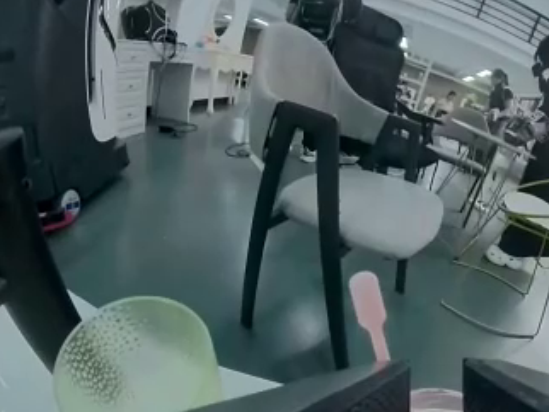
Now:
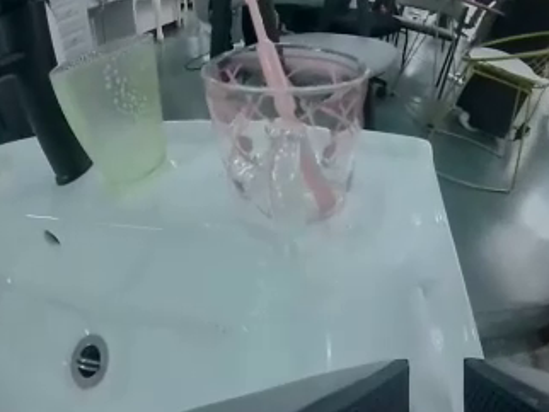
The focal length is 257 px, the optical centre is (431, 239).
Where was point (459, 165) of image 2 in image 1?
[488, 308]
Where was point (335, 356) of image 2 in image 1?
out of view
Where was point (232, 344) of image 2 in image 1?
out of view
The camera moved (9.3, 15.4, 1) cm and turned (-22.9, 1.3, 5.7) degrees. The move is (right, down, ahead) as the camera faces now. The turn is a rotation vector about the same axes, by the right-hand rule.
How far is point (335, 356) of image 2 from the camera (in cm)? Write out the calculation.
In image 1: out of view, so can't triangulate
Depth by eye ~ 11.2 cm
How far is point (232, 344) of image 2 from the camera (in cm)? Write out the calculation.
In image 1: out of view, so can't triangulate
Depth by eye ~ 10.1 cm
